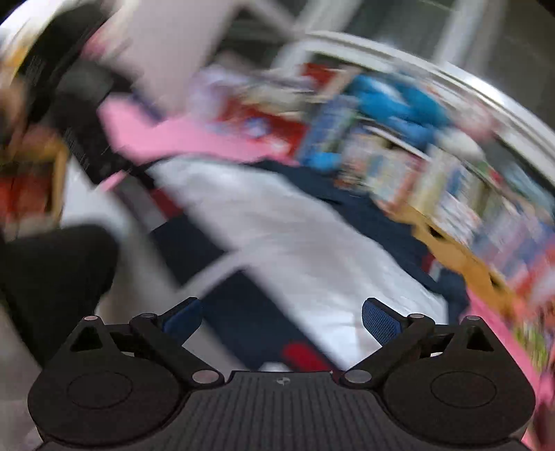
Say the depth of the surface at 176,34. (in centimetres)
56.9

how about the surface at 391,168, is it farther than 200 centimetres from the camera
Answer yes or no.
no

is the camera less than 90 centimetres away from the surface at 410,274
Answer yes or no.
yes

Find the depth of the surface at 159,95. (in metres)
0.681

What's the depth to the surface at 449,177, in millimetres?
633

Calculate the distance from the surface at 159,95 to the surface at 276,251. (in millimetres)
760

